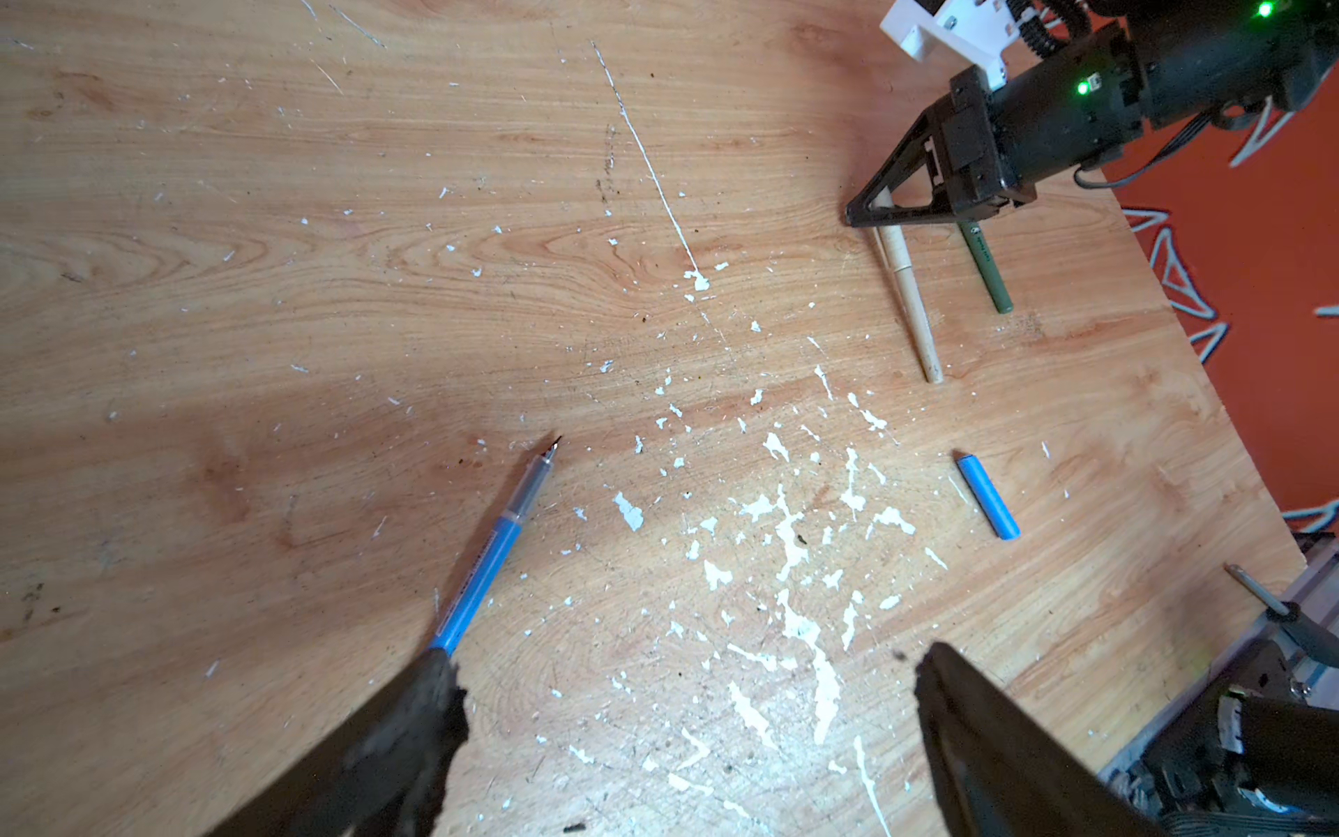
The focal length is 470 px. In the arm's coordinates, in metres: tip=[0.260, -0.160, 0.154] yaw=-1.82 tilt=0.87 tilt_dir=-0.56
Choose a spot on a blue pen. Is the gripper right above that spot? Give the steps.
Blue pen: at (973, 472)
Going straight down, the gripper lands at: (574, 624)
Gap right in the picture ≈ 0.260 m
Gap up in the picture ≈ 0.080 m
Picture right, in the arm's axes = (cos(yaw), sin(yaw)) = (cos(-1.82), sin(-1.82)) = (-0.247, -0.969)
Picture up, in the arm's axes = (-sin(yaw), cos(yaw)) = (0.969, -0.247)
Move = gap right × picture right + gap up × picture up = 0.260 × (-0.247, -0.969) + 0.080 × (0.969, -0.247) = (0.013, -0.272) m
New position = tip + move = (0.260, -0.160) + (0.013, -0.272) = (0.273, -0.432) m
Length of the move = √(0.013² + (-0.272)²) = 0.272 m
Lined up (within 0.02 m)? 0.272 ≥ 0.02, so no
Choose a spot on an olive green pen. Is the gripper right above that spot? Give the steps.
Olive green pen: at (987, 274)
Going straight down, the gripper lands at: (574, 624)
Gap right in the picture ≈ 0.323 m
Gap up in the picture ≈ 0.239 m
Picture right, in the arm's axes = (cos(yaw), sin(yaw)) = (cos(-1.82), sin(-1.82)) = (-0.247, -0.969)
Picture up, in the arm's axes = (-sin(yaw), cos(yaw)) = (0.969, -0.247)
Move = gap right × picture right + gap up × picture up = 0.323 × (-0.247, -0.969) + 0.239 × (0.969, -0.247) = (0.152, -0.372) m
New position = tip + move = (0.260, -0.160) + (0.152, -0.372) = (0.412, -0.532) m
Length of the move = √(0.152² + (-0.372)²) = 0.402 m
Lined up (within 0.02 m)? 0.402 ≥ 0.02, so no
